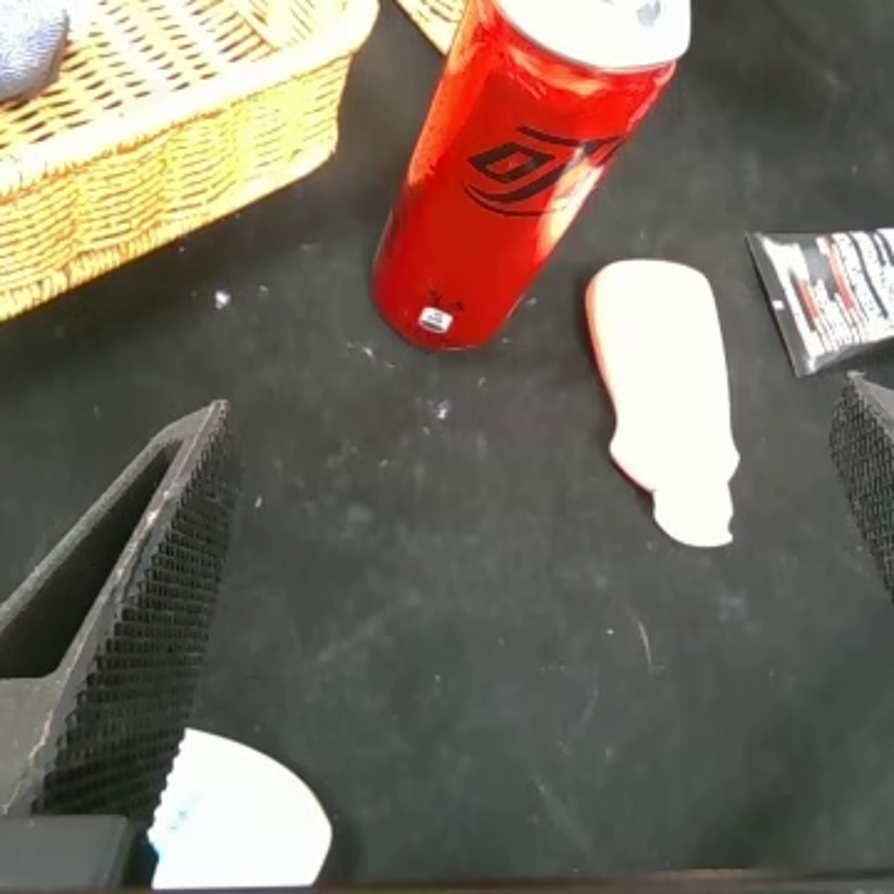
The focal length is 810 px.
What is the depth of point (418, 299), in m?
0.283
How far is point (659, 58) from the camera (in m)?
0.194
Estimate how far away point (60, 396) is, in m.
0.259
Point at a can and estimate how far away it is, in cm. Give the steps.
Position in the image: (500, 162)
Edges: (422, 124), (592, 188)
Apparent size = √((592 − 422)² + (188 − 124)²) = 182 px
True size ≈ 5.3 cm
Depth = focal length × true size ÷ apparent size = 810 × 5.3 ÷ 182 = 23.6 cm
